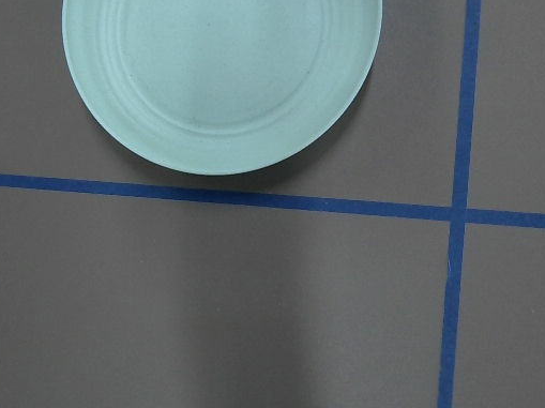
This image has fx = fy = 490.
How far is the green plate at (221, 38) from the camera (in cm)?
35.2
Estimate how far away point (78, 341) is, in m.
0.393
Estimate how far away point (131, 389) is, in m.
0.386
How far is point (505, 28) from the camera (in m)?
0.350
